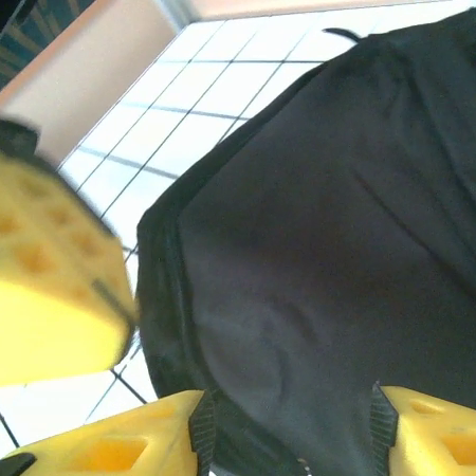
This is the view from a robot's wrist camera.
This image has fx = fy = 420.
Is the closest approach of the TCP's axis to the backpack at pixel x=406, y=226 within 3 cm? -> Nope.
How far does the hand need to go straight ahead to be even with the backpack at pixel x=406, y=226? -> 0.142 m.
